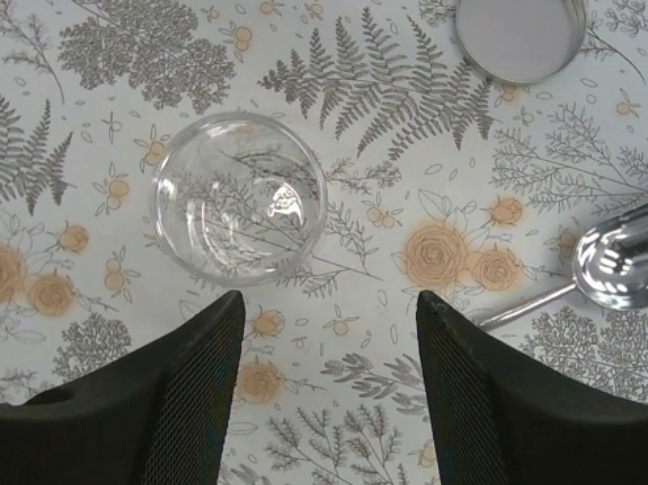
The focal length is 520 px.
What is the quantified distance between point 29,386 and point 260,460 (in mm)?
158

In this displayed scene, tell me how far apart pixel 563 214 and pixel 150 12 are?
0.308 metres

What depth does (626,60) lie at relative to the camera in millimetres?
340

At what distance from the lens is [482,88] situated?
1.119 ft

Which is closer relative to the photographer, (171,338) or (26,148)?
(171,338)

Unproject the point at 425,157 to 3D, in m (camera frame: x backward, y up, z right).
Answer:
(-0.340, 0.056, 0.067)

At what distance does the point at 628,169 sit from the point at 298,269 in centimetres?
23.0

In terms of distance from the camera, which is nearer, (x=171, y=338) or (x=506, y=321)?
(x=171, y=338)

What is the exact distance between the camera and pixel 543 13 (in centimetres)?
34.2

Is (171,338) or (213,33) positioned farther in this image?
(213,33)

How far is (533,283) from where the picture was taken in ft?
1.099

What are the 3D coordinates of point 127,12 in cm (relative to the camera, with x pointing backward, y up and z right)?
(-34.7, 15.6, -13.3)

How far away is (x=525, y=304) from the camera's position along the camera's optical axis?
13.12 inches

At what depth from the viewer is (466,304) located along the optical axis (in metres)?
0.335

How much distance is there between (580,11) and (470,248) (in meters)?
0.177

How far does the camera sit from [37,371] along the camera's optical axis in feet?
1.106

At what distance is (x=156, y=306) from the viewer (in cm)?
33.8

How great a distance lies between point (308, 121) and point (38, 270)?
203 millimetres

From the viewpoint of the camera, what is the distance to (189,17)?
0.346 metres

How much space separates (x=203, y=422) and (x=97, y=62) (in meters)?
0.313

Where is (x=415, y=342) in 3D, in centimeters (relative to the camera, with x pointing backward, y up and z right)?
(-33.5, -6.5, 5.9)
